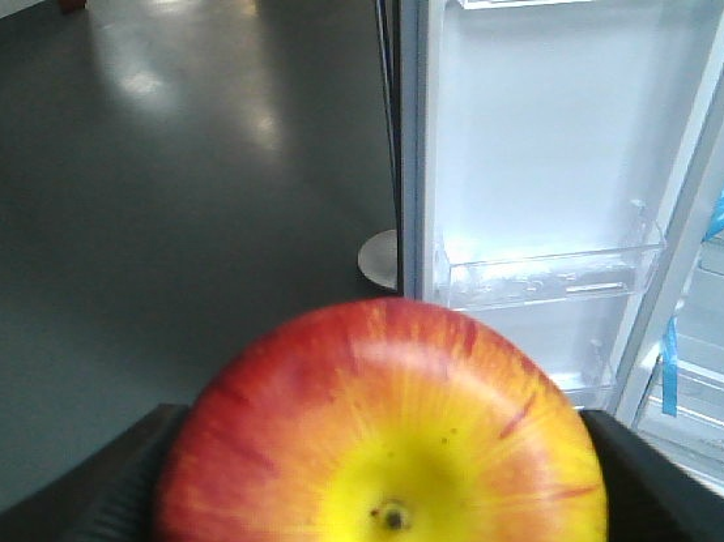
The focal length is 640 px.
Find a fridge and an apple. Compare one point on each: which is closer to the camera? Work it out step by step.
Fridge: pixel (583, 143), depth ≈ 75.2 cm
Apple: pixel (382, 469), depth ≈ 9.3 cm
Depths: 9.3 < 75.2
Closer to the camera: apple
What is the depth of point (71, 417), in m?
1.56
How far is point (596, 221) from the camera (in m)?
0.83
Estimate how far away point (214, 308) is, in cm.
180.7
